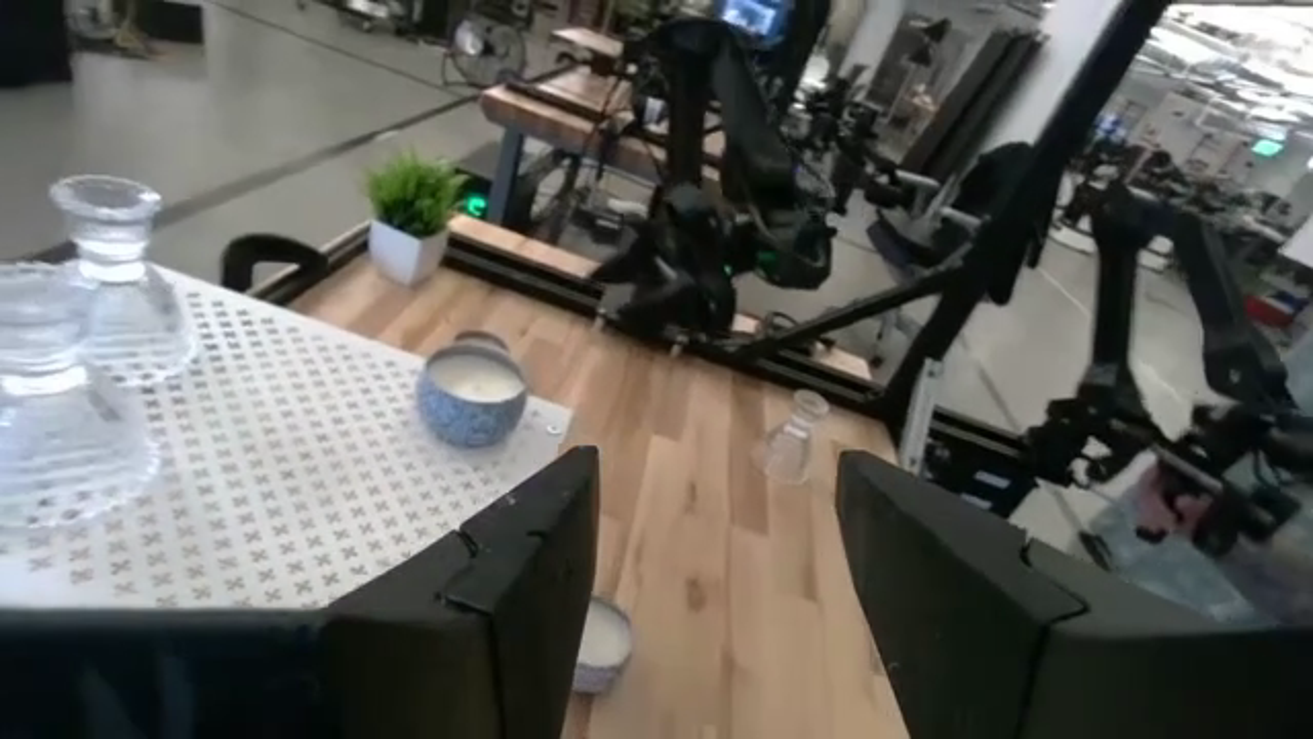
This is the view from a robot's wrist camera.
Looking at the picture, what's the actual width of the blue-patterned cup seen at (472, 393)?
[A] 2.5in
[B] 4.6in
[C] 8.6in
[A]
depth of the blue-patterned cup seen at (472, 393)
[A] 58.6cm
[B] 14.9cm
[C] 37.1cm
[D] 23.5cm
[C]
